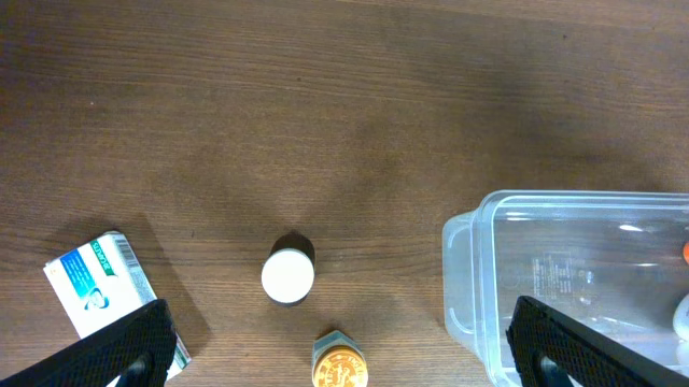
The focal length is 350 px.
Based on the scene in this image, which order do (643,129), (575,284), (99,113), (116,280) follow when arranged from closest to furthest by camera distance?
(116,280), (99,113), (575,284), (643,129)

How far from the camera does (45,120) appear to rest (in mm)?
307

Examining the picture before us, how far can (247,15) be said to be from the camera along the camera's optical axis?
345 millimetres

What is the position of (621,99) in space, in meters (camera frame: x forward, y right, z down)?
(0.377, 0.302, -0.104)

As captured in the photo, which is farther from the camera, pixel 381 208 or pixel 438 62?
pixel 438 62

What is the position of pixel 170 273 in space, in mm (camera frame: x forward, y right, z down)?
(297, -149, 68)

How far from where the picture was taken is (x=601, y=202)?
0.255 m

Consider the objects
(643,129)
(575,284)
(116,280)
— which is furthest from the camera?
(643,129)

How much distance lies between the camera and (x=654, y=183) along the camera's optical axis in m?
0.364

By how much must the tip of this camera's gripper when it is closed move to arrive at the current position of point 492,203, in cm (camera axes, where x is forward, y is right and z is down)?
(13.9, 10.0, -2.7)

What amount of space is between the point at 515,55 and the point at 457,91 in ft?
0.270

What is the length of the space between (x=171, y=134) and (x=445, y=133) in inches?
10.19

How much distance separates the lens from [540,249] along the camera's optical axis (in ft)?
1.107

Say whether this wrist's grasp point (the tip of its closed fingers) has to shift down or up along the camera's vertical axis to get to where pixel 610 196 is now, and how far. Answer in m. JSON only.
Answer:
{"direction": "up", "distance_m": 0.032}

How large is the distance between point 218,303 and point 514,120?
13.17 inches

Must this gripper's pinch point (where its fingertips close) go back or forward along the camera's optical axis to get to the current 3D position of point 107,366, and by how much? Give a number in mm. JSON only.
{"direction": "back", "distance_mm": 26}

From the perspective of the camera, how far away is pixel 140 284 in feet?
0.912

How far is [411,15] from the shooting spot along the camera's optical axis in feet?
1.198

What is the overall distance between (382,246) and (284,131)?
141 millimetres

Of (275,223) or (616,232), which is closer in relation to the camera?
(275,223)

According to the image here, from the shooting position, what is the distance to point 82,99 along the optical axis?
0.313 meters

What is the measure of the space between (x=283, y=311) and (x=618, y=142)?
0.383m

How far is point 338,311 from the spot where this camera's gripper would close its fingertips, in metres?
0.223

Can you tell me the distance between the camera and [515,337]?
94 millimetres

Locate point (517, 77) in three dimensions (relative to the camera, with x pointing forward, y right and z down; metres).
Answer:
(0.367, 0.182, -0.123)

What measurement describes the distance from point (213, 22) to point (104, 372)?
34.9 centimetres

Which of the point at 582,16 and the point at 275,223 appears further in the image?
the point at 582,16
